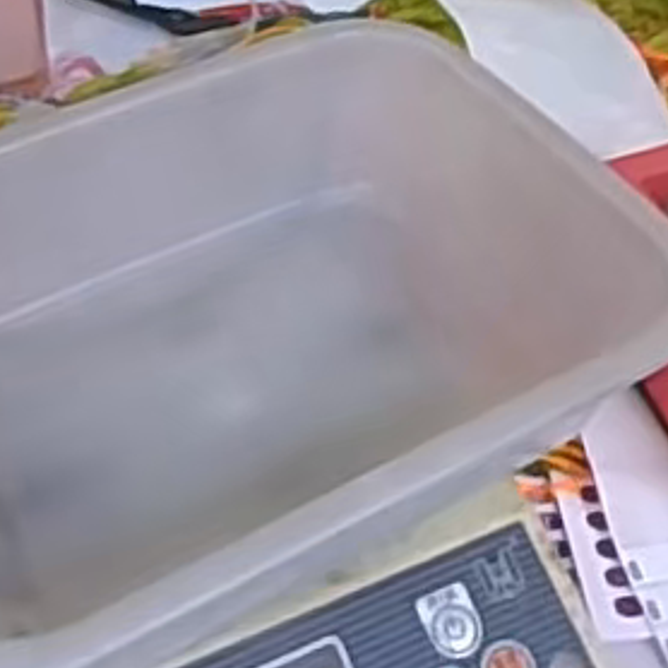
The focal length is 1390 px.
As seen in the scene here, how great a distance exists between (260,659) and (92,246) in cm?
16.5

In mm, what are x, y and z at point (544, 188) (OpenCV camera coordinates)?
(77, -54, 513)

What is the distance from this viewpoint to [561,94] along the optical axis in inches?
26.47

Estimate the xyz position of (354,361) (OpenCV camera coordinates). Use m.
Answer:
(0.008, 0.010, 0.523)

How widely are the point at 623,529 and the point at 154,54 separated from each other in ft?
1.192

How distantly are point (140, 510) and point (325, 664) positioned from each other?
79 millimetres

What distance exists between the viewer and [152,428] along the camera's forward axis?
0.499 metres

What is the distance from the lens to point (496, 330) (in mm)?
524

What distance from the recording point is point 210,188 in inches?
21.40

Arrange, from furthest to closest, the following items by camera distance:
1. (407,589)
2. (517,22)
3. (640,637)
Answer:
1. (517,22)
2. (640,637)
3. (407,589)

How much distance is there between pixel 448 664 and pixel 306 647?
0.047m

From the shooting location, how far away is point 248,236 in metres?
0.559

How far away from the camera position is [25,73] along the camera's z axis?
0.757 metres

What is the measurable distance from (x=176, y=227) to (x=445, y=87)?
117 mm

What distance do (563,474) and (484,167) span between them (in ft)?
0.436

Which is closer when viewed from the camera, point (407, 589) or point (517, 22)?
point (407, 589)

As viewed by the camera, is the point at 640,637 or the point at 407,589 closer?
the point at 407,589

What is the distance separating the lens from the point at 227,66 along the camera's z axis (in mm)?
531

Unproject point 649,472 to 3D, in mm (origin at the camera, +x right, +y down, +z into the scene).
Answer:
(125, 54, 566)

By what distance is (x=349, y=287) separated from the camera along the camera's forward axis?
0.544 m

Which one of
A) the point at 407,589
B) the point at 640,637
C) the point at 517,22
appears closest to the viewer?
the point at 407,589

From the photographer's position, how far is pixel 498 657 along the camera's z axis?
477 mm
